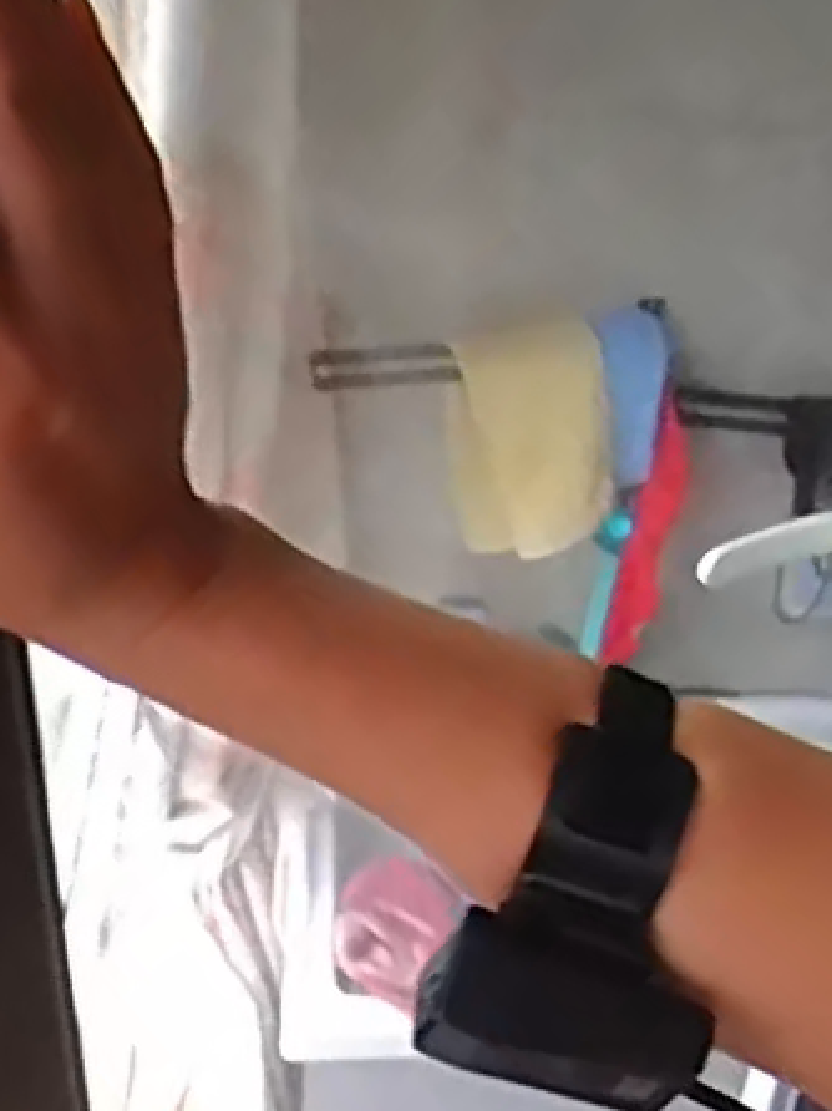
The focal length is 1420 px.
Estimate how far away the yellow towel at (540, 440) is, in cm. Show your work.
Edges: (529, 323), (529, 560)
Real size ≈ 25.7 cm
Apparent size = 560 - 323 = 237 px
Depth = focal length × real size / apparent size = 1420 × 25.7 / 237 = 154.0 cm
